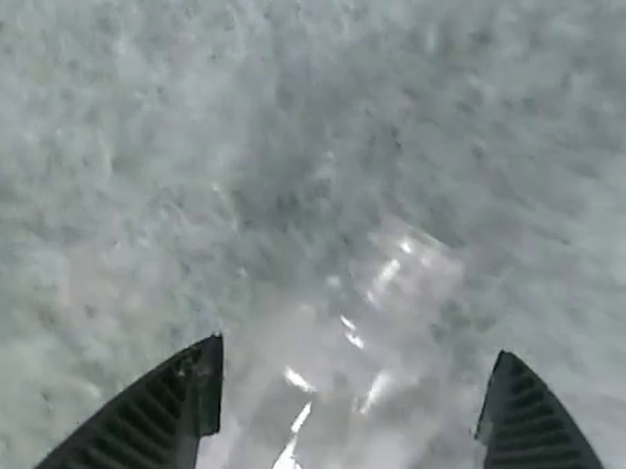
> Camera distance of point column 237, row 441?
15.6 centimeters from the camera.
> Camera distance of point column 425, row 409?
15.7 centimeters from the camera.
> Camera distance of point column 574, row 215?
14.5 centimeters from the camera.
